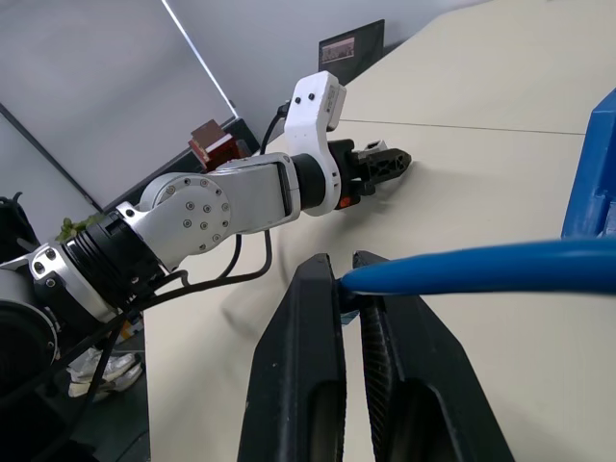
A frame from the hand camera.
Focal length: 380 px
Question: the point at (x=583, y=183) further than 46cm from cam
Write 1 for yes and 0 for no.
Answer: 0

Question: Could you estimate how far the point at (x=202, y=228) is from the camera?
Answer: 25.8cm.

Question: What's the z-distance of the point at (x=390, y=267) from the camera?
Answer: 6.4cm.

